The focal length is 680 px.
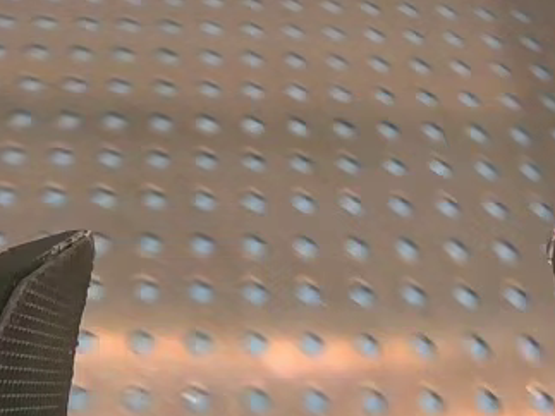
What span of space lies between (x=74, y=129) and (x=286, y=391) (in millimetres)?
106

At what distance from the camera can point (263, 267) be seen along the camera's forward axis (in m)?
0.203

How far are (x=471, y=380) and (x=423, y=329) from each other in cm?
1.9

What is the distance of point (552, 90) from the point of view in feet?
0.842

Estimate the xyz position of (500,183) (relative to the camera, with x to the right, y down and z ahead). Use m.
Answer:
(0.074, -0.009, 0.231)

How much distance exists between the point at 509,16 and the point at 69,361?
24.0cm

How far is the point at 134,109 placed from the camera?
8.84 inches

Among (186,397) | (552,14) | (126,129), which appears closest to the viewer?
(186,397)

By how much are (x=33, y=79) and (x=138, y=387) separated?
11.3 centimetres

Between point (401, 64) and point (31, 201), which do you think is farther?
point (401, 64)

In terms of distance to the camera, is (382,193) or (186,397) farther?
(382,193)

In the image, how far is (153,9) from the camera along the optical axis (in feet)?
0.821

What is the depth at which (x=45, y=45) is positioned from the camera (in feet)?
0.769

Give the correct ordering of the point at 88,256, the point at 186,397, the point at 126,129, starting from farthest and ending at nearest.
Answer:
the point at 126,129 → the point at 186,397 → the point at 88,256

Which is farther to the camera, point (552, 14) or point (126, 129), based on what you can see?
point (552, 14)

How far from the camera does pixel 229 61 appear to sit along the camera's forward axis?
9.52 inches

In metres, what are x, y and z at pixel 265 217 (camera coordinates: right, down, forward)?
(-0.004, 0.003, 0.211)

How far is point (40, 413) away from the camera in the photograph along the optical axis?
8.2cm

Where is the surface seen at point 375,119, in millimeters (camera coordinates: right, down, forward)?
(34, -31, 238)

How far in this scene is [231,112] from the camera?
23.0 centimetres

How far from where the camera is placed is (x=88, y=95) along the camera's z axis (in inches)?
8.87

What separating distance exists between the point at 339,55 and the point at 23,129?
116mm

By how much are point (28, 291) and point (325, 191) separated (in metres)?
0.149
